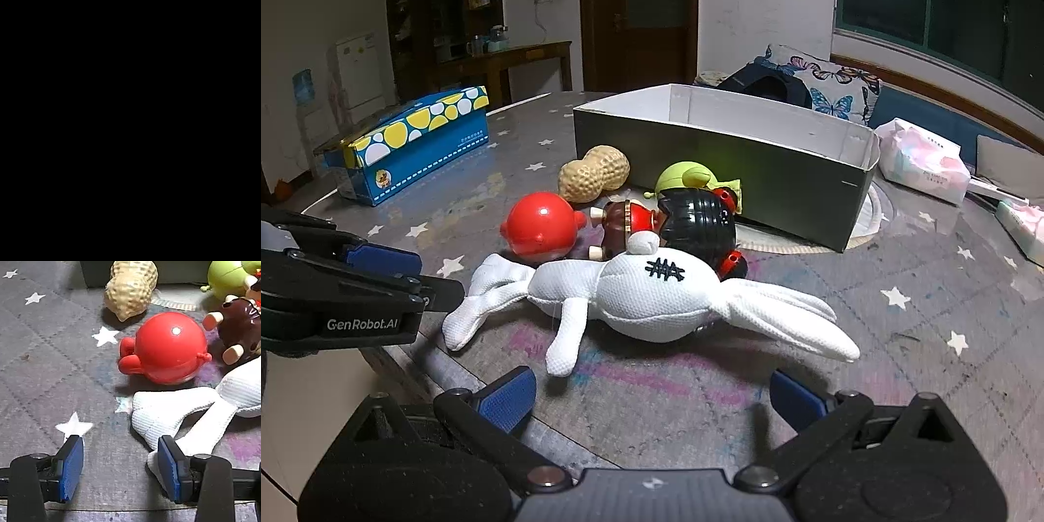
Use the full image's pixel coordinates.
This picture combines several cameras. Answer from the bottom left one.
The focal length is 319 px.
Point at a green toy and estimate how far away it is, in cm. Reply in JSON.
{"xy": [230, 271], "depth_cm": 25.1}
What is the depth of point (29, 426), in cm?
21.6
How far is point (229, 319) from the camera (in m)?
0.213
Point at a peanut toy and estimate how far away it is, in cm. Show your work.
Pixel: (129, 286)
Edge pixels: (107, 282), (152, 295)
Size in pixels = √((152 − 107)² + (295 − 282)²) = 47 px
True size ≈ 4.1 cm
Depth = focal length × true size / size in pixels = 319 × 4.1 / 47 = 27.8 cm
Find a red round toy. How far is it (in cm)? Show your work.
Pixel: (170, 348)
Edge pixels: (118, 362), (206, 339)
Size in pixels = √((206 − 118)² + (362 − 339)²) = 91 px
True size ≈ 6.0 cm
Depth = focal length × true size / size in pixels = 319 × 6.0 / 91 = 21.0 cm
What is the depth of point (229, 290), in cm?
25.7
